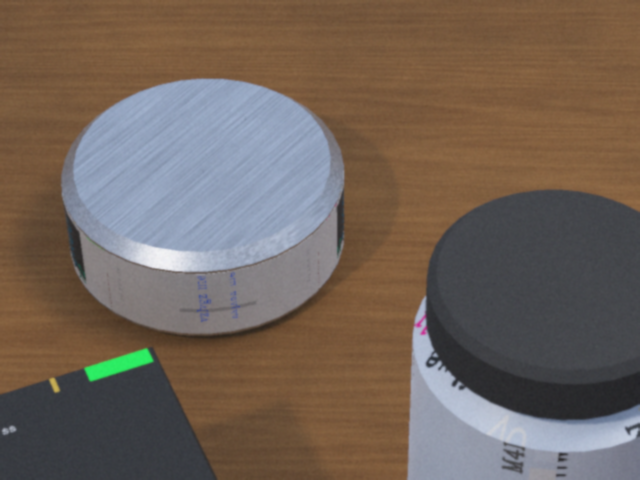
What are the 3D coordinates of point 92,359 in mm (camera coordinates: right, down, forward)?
(-67, 35, 562)

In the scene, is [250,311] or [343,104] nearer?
[250,311]

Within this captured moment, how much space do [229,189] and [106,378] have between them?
104 mm

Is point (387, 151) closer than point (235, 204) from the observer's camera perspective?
No

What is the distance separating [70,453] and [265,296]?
0.115m

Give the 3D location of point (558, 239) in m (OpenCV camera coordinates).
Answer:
(0.050, 0.000, 0.400)

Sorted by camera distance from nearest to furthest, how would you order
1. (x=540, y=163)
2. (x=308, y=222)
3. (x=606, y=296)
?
(x=606, y=296), (x=308, y=222), (x=540, y=163)

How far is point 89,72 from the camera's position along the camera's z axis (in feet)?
2.151

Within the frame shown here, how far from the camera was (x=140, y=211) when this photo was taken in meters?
0.556

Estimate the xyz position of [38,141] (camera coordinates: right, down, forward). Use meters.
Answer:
(-0.093, -0.033, 0.631)

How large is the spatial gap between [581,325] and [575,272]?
0.015m

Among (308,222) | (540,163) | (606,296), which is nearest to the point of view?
(606,296)

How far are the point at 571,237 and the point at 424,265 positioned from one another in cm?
18.9

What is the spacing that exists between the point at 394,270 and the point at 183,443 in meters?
0.145

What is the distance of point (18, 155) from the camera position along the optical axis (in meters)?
0.626

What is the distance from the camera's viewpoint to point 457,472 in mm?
403

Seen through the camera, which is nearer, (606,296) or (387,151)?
(606,296)

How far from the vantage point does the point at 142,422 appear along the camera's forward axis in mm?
463

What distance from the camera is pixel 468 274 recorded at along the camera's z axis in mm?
393

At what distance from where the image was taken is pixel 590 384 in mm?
374

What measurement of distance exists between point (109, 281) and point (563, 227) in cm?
19.4

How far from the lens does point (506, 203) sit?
40.8 centimetres

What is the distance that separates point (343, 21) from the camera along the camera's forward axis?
0.674 metres
